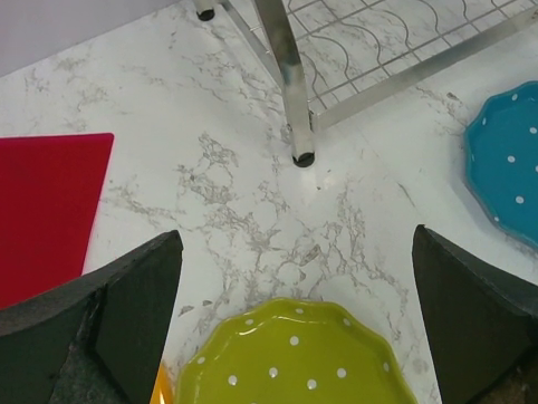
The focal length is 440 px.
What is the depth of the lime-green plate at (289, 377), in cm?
35.6
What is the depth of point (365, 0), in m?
0.562
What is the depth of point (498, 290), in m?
0.091
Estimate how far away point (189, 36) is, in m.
0.559
